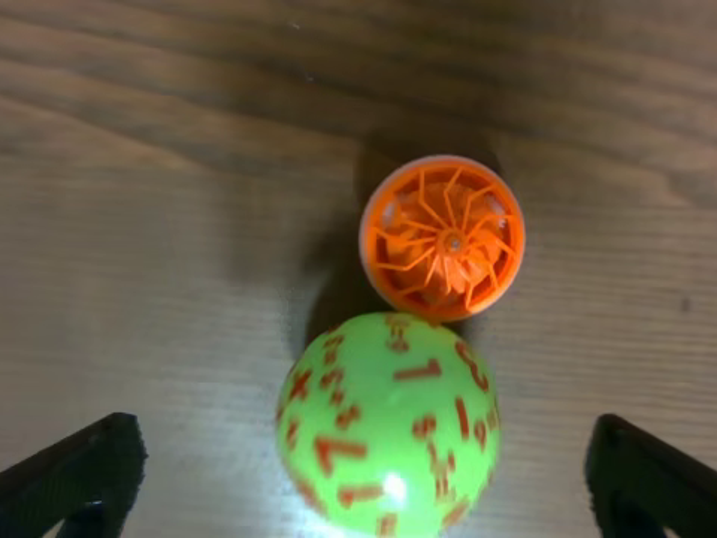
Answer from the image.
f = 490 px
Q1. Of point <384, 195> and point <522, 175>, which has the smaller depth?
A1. point <384, 195>

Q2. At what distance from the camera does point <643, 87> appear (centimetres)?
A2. ~16.9 centimeters

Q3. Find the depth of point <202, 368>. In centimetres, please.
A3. ~17.8 centimeters

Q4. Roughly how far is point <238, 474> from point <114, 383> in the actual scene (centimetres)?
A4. ~5.8 centimeters

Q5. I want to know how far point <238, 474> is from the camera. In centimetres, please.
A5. ~18.5 centimeters

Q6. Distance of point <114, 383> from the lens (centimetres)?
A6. ~17.8 centimeters

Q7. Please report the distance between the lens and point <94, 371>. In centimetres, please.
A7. ~17.7 centimeters

